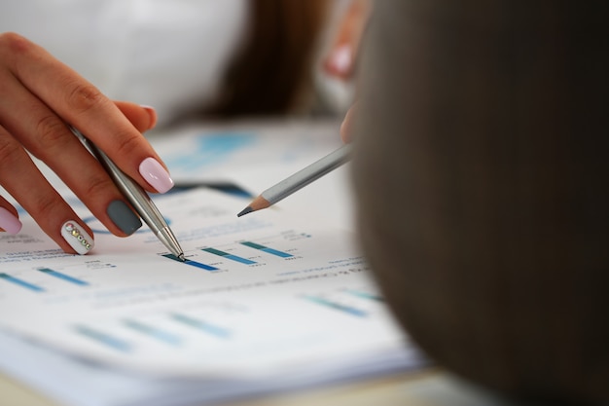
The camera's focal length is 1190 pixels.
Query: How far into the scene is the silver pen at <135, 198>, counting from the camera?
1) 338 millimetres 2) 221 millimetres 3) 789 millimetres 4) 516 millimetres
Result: 4) 516 millimetres
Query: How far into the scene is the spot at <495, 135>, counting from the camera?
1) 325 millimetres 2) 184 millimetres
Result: 1) 325 millimetres
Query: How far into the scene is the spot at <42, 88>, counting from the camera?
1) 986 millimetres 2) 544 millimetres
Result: 2) 544 millimetres
